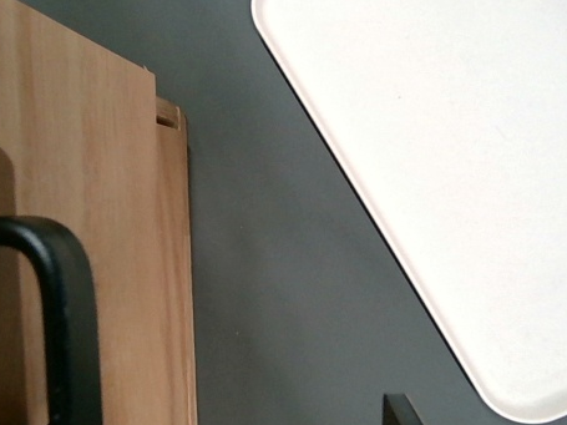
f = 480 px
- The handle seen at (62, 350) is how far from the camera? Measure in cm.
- That's 11.1 cm.
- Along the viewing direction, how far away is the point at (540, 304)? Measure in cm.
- Close to 33.6 cm.
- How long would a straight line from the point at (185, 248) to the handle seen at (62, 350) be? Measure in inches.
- Roughly 10.6 in.
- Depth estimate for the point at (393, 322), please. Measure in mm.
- Approximately 363 mm.
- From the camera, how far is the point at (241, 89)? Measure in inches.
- I'd estimate 15.2 in.
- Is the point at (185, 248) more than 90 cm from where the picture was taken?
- no
